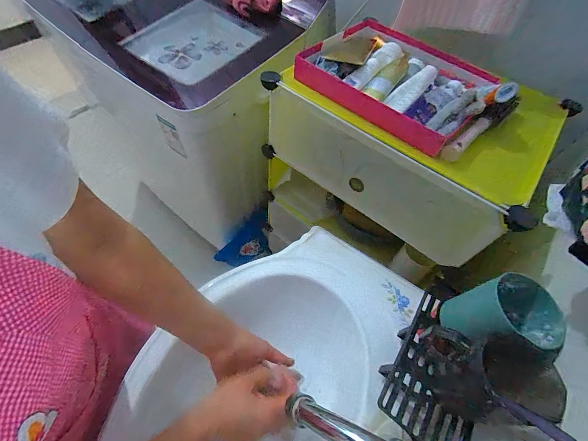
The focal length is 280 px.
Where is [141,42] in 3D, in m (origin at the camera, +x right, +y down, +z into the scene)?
(-0.350, -0.408, 0.649)

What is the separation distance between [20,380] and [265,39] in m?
0.72

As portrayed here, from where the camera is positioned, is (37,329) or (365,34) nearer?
(37,329)

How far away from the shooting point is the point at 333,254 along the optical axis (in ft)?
1.83

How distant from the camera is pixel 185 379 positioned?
1.732 feet

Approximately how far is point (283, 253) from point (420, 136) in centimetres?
31.4

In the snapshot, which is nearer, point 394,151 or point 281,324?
point 394,151

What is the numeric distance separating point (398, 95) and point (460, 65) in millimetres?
169

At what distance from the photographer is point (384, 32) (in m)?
0.58

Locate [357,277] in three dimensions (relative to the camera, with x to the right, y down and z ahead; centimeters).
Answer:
(12.1, 10.9, 53.7)

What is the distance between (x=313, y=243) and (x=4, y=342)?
0.45 metres

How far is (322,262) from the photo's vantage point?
54.8 centimetres

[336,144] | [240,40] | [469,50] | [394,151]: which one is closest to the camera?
[394,151]

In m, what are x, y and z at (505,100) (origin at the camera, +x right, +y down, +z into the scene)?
(0.314, -0.178, 0.419)

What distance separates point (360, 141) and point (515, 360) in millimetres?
354

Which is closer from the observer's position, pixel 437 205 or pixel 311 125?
pixel 437 205

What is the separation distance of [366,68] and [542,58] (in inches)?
14.34

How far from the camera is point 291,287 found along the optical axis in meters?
0.53

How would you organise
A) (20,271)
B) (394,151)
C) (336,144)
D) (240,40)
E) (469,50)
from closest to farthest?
(20,271) → (394,151) → (336,144) → (469,50) → (240,40)

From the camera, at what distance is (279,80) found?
51.2 centimetres

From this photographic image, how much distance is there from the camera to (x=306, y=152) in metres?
0.57

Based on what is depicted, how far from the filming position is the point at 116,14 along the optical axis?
0.80 metres

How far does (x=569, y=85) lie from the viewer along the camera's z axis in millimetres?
569
